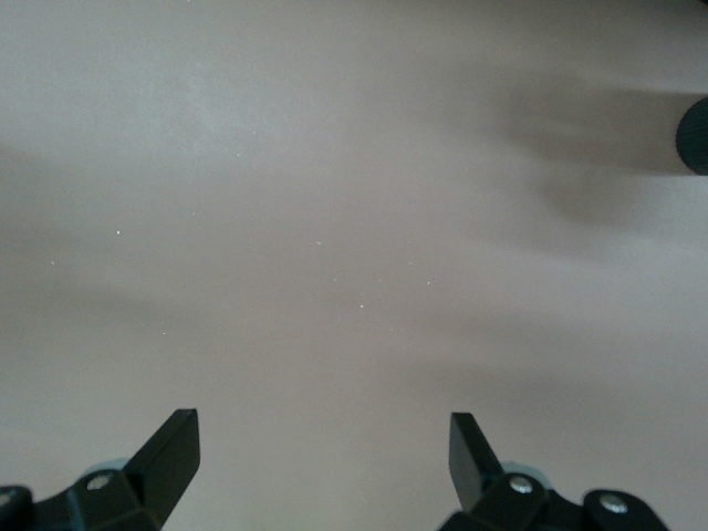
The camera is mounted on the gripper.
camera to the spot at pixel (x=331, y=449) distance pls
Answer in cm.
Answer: Approx. 60.3cm
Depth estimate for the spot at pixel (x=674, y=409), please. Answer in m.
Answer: Approx. 0.575m
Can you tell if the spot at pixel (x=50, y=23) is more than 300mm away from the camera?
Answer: Yes
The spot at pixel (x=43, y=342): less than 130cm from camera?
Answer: Yes
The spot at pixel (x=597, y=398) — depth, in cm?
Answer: Approx. 57.6cm
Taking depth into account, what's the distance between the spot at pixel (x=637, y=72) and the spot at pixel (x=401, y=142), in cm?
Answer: Approx. 29.5cm
